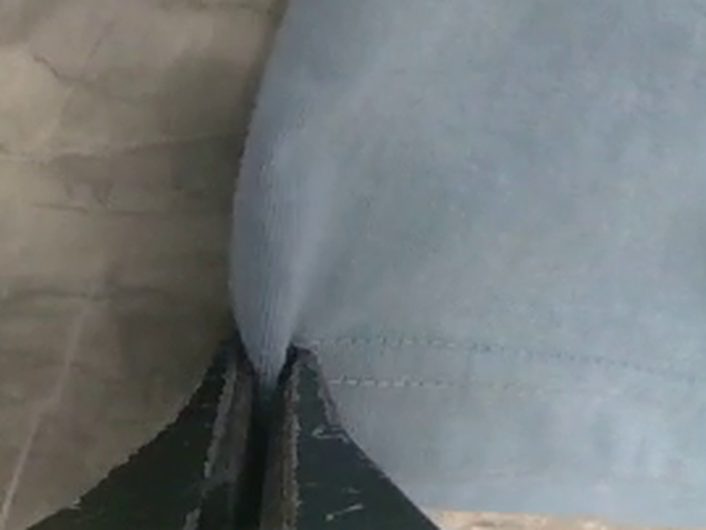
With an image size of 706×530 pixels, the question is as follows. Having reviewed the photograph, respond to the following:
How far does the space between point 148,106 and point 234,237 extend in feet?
0.075

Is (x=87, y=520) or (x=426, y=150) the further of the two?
(x=426, y=150)

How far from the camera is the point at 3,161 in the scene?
12.2cm

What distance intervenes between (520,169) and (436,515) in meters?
0.069

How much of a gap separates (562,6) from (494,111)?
0.054 feet

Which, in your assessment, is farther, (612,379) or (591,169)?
(612,379)

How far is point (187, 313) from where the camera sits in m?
0.144

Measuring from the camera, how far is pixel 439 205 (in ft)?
0.478

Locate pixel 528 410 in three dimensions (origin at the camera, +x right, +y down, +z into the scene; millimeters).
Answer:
(29, 24, 171)

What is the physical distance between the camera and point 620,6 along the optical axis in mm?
138

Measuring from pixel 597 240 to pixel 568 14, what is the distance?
0.037 m

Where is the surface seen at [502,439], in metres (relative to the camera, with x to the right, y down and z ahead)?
(0.025, 0.029, 0.173)

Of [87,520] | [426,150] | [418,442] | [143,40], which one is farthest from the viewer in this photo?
[418,442]

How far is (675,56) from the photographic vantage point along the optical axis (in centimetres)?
14.5

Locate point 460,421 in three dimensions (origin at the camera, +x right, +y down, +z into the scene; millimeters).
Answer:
(17, 25, 168)

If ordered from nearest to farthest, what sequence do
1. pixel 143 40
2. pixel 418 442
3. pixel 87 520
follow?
pixel 87 520
pixel 143 40
pixel 418 442

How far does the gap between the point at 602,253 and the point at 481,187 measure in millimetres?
26

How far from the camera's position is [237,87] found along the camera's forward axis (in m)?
0.128

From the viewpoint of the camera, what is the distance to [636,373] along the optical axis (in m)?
0.177

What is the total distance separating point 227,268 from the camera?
0.142 meters

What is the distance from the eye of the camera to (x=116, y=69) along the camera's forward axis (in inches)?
4.76

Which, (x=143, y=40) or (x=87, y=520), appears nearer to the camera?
(x=87, y=520)

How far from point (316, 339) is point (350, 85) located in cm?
3.9
